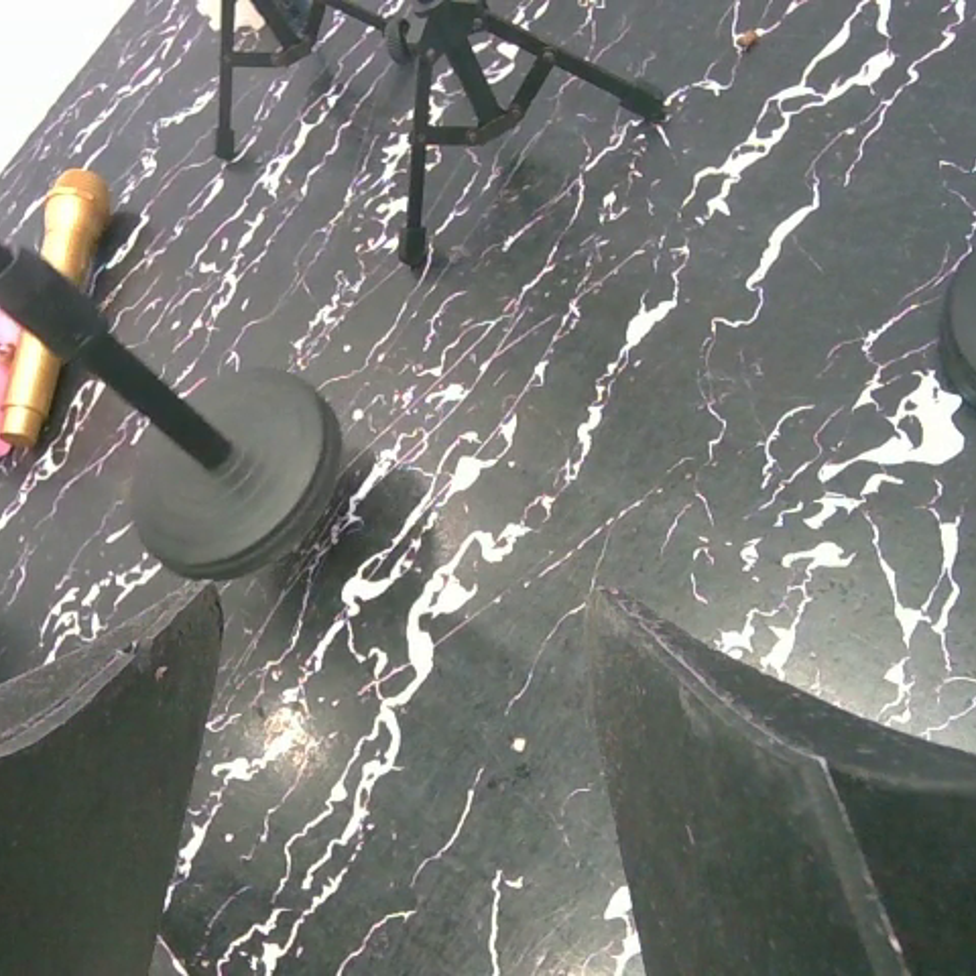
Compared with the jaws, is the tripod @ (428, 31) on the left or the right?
Right
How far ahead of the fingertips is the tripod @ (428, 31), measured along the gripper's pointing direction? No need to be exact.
About 35 cm
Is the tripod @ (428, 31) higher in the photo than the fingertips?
Yes
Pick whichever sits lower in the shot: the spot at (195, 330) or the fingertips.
The fingertips
